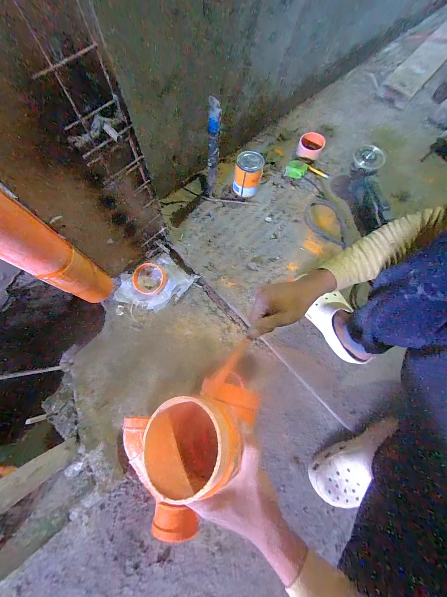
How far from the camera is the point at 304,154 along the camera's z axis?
0.741 meters

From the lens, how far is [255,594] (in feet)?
1.648

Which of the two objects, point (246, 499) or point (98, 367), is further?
point (98, 367)

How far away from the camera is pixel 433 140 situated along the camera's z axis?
0.814 meters

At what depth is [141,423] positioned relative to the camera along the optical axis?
1.580 feet

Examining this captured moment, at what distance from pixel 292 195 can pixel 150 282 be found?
52.4 centimetres

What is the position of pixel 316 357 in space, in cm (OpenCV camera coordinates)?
(23.7, 14.9, 60.3)

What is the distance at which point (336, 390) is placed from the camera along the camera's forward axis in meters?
0.588

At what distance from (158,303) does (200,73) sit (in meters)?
0.520

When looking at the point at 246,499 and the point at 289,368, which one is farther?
the point at 289,368

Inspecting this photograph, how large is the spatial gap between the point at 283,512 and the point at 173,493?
18.64 inches

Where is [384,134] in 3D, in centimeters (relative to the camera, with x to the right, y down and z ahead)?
(60.1, -62.3, 84.1)

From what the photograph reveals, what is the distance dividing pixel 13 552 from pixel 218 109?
3.634 feet

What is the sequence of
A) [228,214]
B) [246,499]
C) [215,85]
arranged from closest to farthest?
[246,499] → [215,85] → [228,214]

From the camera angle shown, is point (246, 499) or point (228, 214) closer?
point (246, 499)

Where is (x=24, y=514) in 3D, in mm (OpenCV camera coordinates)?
(-498, 532, 570)

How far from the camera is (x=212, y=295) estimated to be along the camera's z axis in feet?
2.122

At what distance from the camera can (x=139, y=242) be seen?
0.617m

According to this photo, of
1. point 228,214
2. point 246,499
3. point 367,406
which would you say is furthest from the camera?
point 228,214

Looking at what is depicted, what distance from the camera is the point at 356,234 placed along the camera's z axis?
0.729 m

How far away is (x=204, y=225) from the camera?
0.692 m

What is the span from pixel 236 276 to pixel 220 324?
146 millimetres

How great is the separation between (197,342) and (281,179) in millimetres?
573
